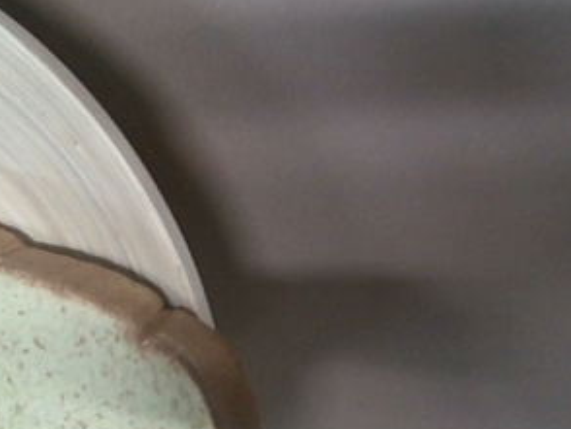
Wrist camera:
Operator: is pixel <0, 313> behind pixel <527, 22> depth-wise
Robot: yes
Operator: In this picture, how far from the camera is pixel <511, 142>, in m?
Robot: approximately 0.229 meters
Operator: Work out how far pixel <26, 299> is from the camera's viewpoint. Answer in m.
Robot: approximately 0.253 meters
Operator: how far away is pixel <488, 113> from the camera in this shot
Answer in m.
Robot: approximately 0.228 meters
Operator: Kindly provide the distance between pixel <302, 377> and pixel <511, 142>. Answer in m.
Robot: approximately 0.114 meters
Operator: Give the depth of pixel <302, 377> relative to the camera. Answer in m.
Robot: approximately 0.278 meters
